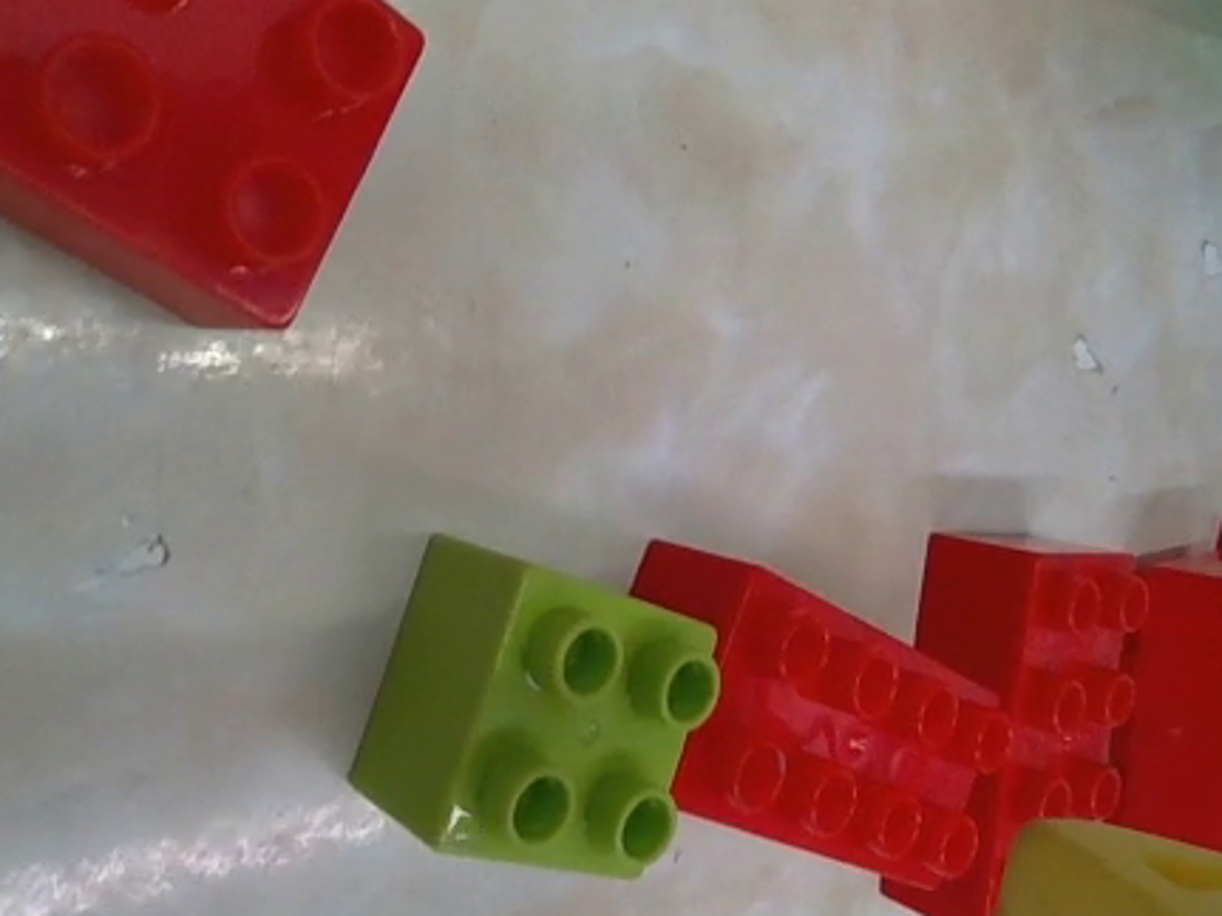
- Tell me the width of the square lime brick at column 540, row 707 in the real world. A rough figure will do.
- 35 mm
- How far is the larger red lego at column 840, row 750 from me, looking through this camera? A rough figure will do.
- 148 mm
